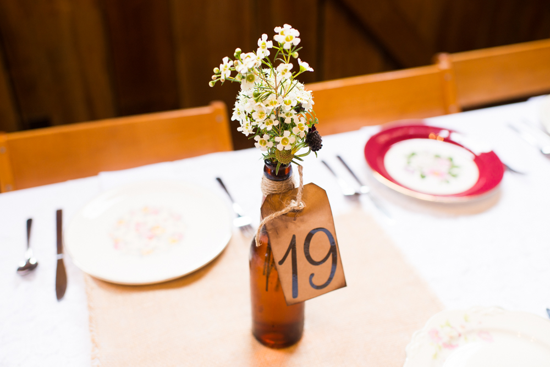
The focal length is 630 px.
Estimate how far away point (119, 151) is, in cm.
121.9
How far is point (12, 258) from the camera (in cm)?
90.6
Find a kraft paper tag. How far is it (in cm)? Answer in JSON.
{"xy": [304, 245], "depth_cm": 72.1}
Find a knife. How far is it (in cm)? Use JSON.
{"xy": [60, 259], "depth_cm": 90.0}
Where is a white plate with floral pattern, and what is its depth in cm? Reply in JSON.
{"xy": [148, 232], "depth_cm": 94.3}
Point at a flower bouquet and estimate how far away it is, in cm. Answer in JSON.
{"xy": [273, 98], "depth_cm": 65.3}
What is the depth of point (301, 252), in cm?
72.1
